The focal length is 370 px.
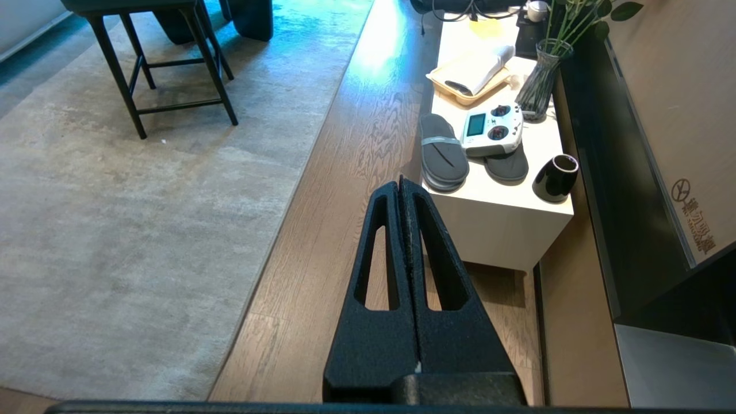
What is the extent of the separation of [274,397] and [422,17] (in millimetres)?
2292

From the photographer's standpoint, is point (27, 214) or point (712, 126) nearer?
point (712, 126)

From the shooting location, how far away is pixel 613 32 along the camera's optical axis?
97.1cm

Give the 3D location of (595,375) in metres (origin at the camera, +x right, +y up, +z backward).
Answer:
(0.488, -0.367, -0.774)

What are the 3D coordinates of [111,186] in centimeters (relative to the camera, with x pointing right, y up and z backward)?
(-101.7, 6.9, -146.1)

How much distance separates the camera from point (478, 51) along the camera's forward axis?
123.6cm

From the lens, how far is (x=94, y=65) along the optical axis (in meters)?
1.970

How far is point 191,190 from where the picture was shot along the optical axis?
145.7cm

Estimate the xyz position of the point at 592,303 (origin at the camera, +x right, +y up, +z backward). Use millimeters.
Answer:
(523, -232, -845)

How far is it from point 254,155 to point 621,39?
1323 mm

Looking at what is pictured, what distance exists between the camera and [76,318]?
113.2cm

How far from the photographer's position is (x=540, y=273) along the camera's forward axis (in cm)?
118.9

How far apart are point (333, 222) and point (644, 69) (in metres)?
1.005

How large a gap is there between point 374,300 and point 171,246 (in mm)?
736

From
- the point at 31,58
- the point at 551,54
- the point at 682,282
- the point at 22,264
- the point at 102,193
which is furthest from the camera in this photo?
the point at 31,58

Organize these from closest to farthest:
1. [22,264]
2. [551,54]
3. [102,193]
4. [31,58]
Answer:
[551,54] → [22,264] → [102,193] → [31,58]

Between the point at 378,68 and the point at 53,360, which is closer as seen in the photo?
the point at 53,360

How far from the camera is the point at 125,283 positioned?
1.206 metres

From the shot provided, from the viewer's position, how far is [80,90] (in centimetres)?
183.3

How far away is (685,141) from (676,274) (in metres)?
0.242

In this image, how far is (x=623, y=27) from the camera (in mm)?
920

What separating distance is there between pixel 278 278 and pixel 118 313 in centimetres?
49.7

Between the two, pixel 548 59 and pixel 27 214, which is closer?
pixel 548 59
